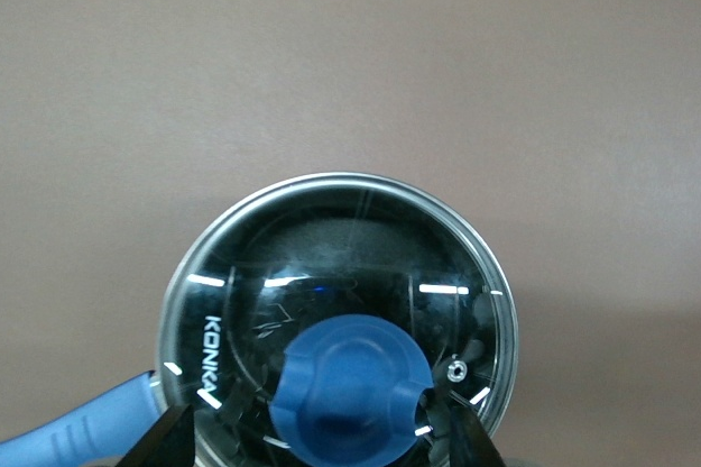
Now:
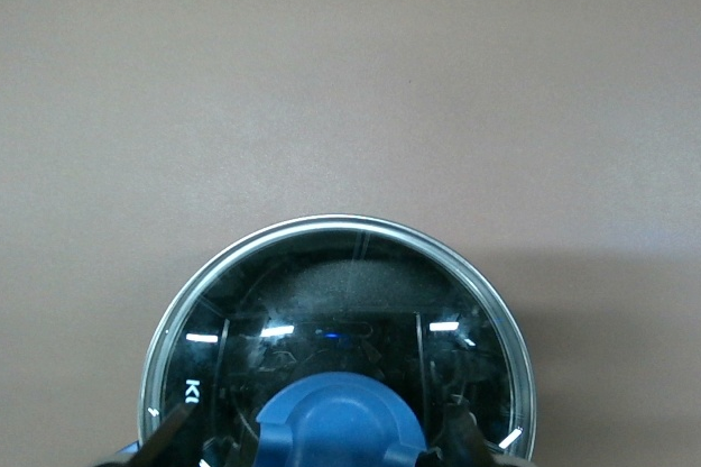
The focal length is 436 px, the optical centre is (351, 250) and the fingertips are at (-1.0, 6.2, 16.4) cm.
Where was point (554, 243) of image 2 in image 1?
[540, 218]
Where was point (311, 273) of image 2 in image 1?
[313, 228]
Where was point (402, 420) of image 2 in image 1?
[413, 359]
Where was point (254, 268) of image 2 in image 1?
[260, 219]
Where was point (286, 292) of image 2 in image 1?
[287, 244]
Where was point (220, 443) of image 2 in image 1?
[226, 378]
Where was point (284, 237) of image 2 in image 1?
[299, 192]
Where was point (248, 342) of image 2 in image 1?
[251, 290]
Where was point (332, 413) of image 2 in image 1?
[349, 350]
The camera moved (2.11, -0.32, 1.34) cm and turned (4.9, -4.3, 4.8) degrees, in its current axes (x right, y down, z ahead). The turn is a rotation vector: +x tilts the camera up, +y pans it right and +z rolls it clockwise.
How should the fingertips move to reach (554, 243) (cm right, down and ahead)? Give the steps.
Same point in image 1: (540, 218)
Lens distortion: small
Without the rotation = (540, 218) rotated by (-4.9, 4.3, -4.8) degrees = (577, 237)
Shift in x = 577 - 554 = 23 px
Pixels from centre = 577 - 351 = 226 px
Depth = (focal length * move right - pixels from centre * move ahead) / shift = (436 * 2.11 - 226 * 1.34) / 23 = (919.96 - 302.84) / 23 = 617.12 / 23 = 26.8 cm
Right of the camera = (x - centre x) * depth / focal length = (554 - 351) * 26.8 / 436 = 12.5 cm
Down from the camera = (y - centre y) * depth / focal length = (243 - 250) * 26.8 / 436 = -0.4 cm
Offset = (right, down, depth) - fingertips = (12.5, -0.4, 26.8) - (-1.0, 6.2, 16.4) = (13.5, -6.6, 10.4) cm
Between the fingers? no
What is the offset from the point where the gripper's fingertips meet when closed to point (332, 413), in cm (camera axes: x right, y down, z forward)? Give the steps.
Same point in image 1: (349, 350)
Lens distortion: small
Without the rotation = (349, 350) rotated by (-4.9, 4.3, -4.8) degrees = (392, 389)
Shift in x = 392 - 332 = 60 px
Pixels from centre = 392 - 351 = 41 px
Depth = (focal length * move right - pixels from centre * move ahead) / shift = (436 * 2.11 - 41 * 1.34) / 60 = (919.96 - 54.94) / 60 = 865.02 / 60 = 14.4 cm
Right of the camera = (x - centre x) * depth / focal length = (332 - 351) * 14.4 / 436 = -0.6 cm
Down from the camera = (y - centre y) * depth / focal length = (413 - 250) * 14.4 / 436 = 5.4 cm
Offset = (right, down, depth) - fingertips = (-0.6, 5.4, 14.4) - (-1.0, 6.2, 16.4) = (0.4, -0.8, -2.0) cm
Between the fingers? yes
